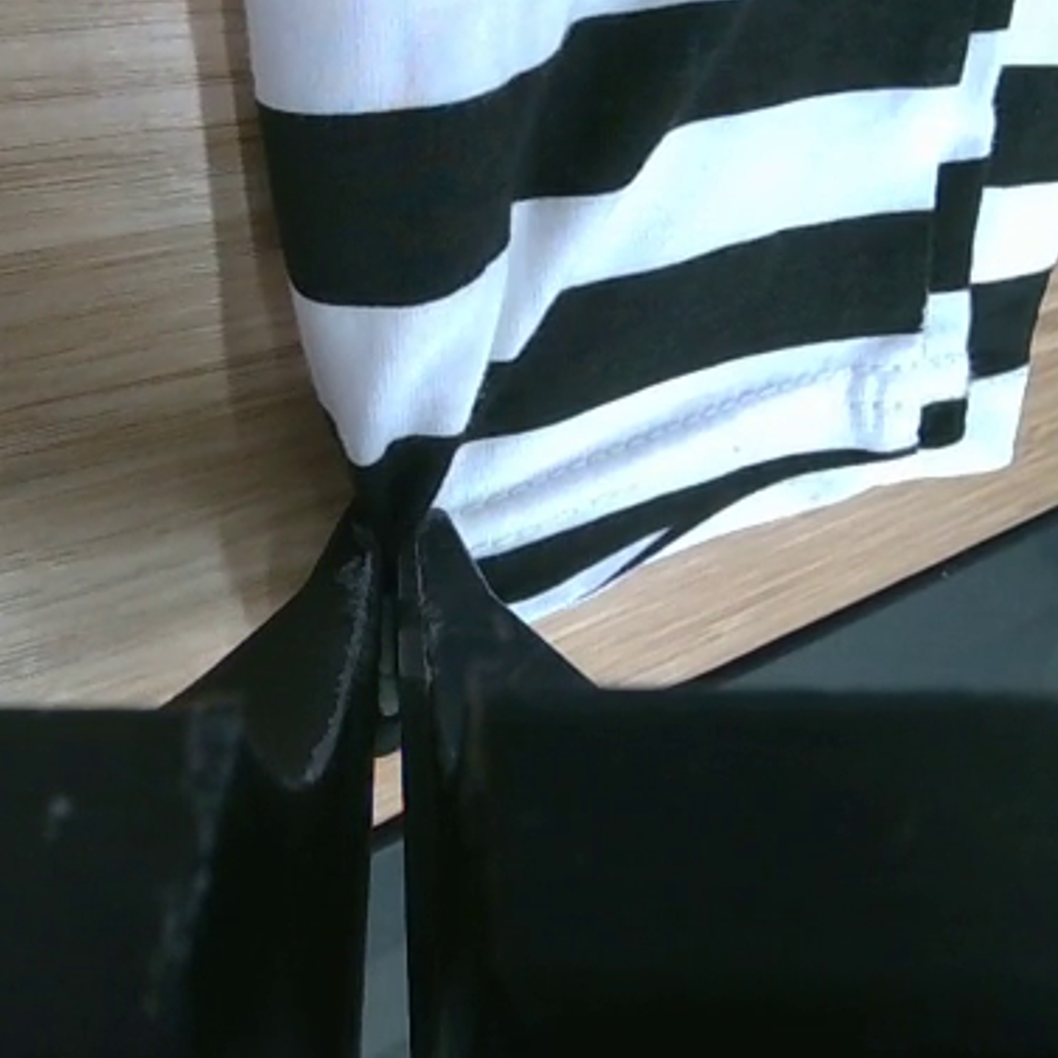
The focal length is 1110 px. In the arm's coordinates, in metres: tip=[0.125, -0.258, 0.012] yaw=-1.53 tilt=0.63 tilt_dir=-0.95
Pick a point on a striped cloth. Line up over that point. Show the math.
Striped cloth: pixel (694, 49)
Going straight down, the gripper lands at: (382, 513)
Error right in the picture: about 0.037 m
Error up in the picture: about 0.061 m
Picture right, in the arm's axes = (cos(yaw), sin(yaw)) = (cos(-1.53), sin(-1.53)) = (0.041, -0.999)
Picture up, in the arm's axes = (-sin(yaw), cos(yaw)) = (0.999, 0.041)
Move = error right * picture right + error up * picture up = 0.037 * (0.041, -0.999) + 0.061 * (0.999, 0.041) = (0.062, -0.034) m
New position = tip + move = (0.125, -0.258) + (0.062, -0.034) = (0.187, -0.292) m
Distance to move = sqrt(0.062^2 + (-0.034)^2) = 0.071 m
Already lined up (within 0.02 m)? 0.071 >= 0.02, so no
